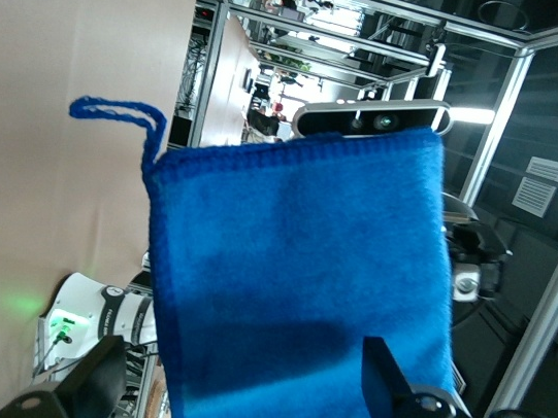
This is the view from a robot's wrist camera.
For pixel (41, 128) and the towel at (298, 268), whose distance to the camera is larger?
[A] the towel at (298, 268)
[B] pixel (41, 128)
[B] pixel (41, 128)

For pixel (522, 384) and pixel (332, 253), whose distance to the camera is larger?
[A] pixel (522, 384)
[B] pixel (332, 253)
[A] pixel (522, 384)

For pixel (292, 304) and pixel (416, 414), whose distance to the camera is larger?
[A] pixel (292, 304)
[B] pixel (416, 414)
[A] pixel (292, 304)

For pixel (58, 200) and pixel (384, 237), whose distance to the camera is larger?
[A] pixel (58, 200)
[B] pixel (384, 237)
[A] pixel (58, 200)

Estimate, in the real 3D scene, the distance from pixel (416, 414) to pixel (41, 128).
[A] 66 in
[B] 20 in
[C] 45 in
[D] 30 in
[D] 30 in

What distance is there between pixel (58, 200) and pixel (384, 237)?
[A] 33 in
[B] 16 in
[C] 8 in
[A] 33 in

